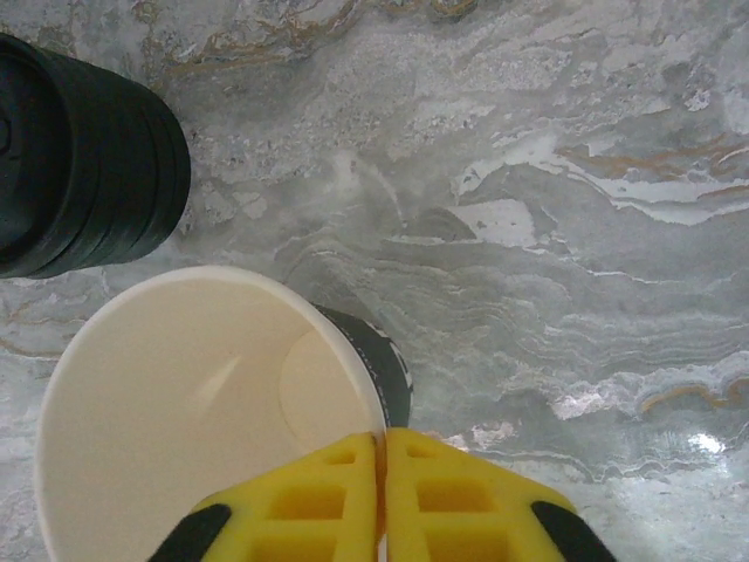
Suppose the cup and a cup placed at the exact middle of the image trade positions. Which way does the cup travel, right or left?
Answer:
right
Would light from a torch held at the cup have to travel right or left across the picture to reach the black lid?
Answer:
left
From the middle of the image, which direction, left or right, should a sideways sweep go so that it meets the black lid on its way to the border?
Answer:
left
